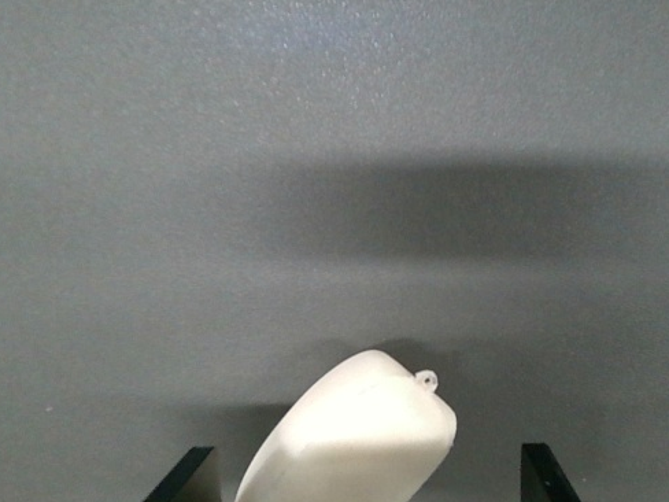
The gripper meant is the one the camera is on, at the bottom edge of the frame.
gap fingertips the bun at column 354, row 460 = 1.1in
